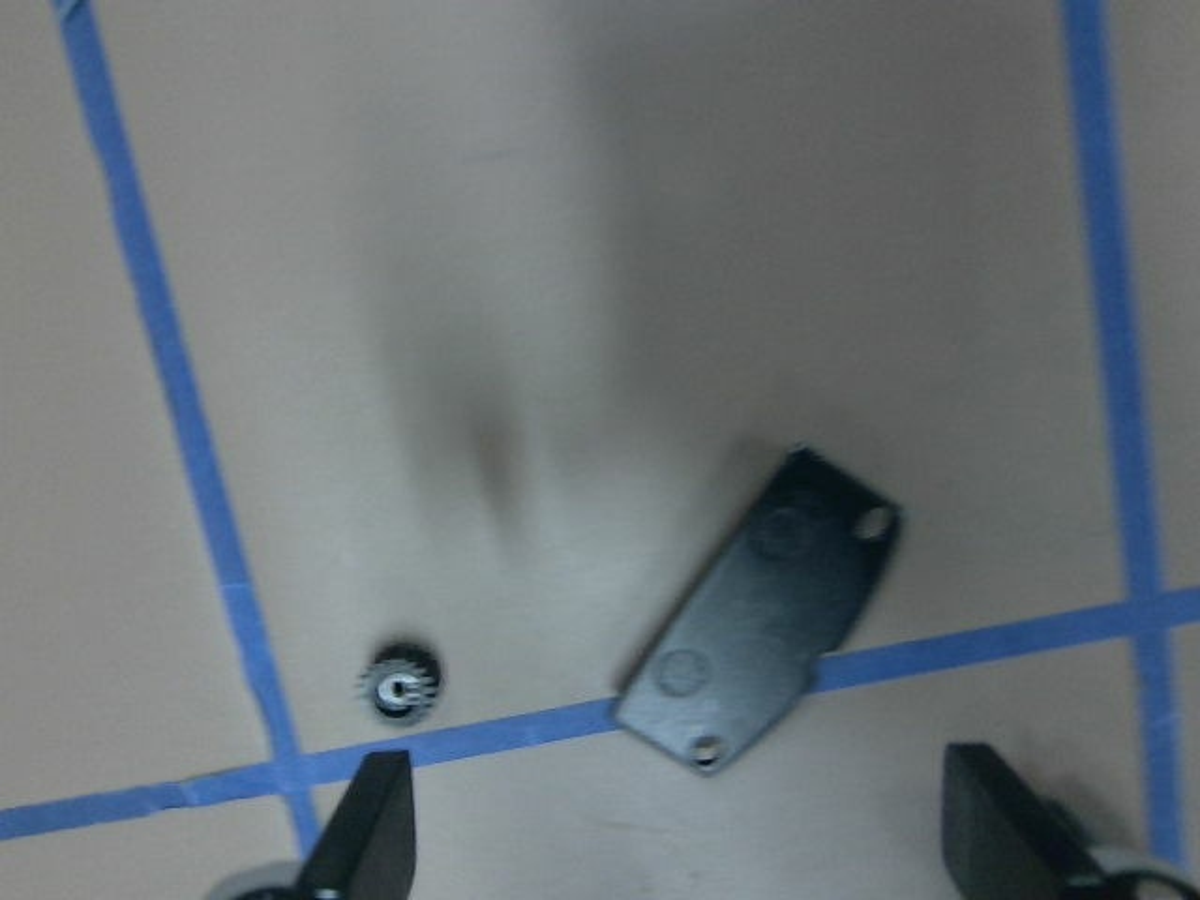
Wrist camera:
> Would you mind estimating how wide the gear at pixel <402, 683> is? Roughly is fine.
2 cm
